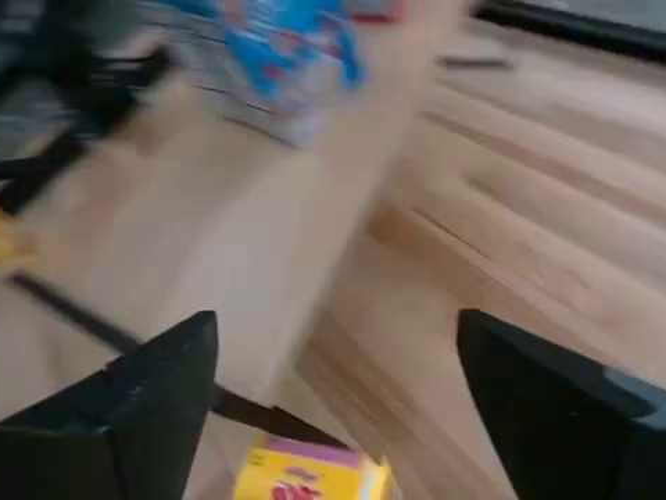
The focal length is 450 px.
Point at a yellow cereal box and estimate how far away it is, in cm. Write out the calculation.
Pixel: (293, 471)
Endpoints: (243, 468), (389, 468)
Apparent span = 389 - 243 = 146 px
Actual span ≈ 7.2 cm
Depth = focal length × actual span / apparent span = 450 × 7.2 / 146 = 22.2 cm
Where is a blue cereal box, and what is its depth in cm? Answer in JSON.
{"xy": [265, 50], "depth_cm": 26.5}
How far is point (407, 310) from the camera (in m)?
0.372
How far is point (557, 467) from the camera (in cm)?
7.2
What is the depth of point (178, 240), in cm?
31.8
